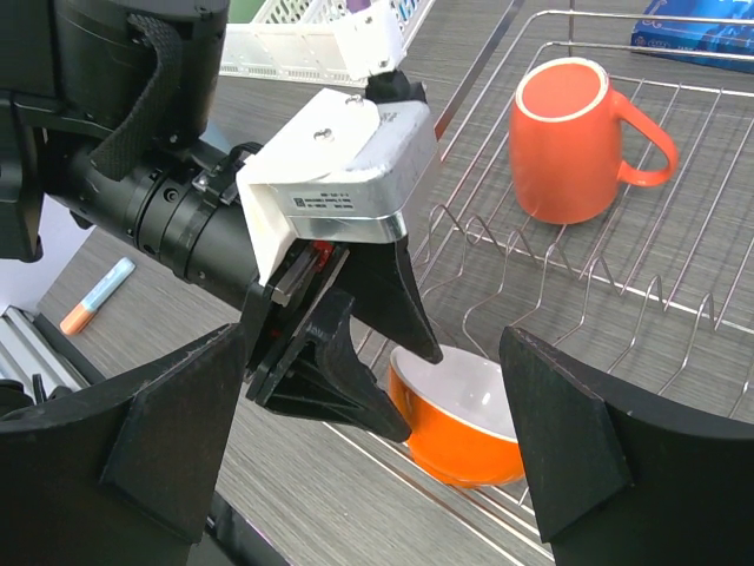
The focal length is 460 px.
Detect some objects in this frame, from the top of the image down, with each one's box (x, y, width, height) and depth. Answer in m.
1. metal dish rack: [330, 0, 424, 565]; 0.348 m
2. blue plastic package: [631, 0, 123, 73]; 0.384 m
3. orange mug: [509, 58, 170, 166]; 0.312 m
4. orange and blue marker: [60, 257, 75, 78]; 0.573 m

